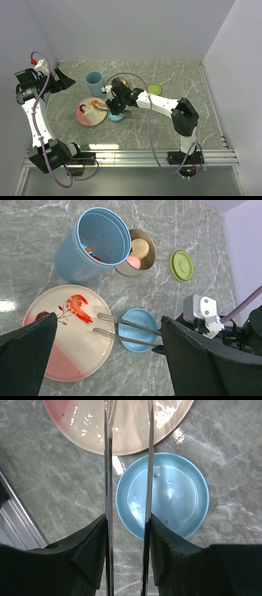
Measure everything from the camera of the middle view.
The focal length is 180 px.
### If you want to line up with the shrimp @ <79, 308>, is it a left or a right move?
Left.

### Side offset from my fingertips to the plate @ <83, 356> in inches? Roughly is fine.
Left 3 in.

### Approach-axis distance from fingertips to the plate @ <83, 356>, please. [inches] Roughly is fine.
Around 3 in.

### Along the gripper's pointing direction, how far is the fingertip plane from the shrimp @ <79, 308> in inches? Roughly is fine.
Around 7 in.

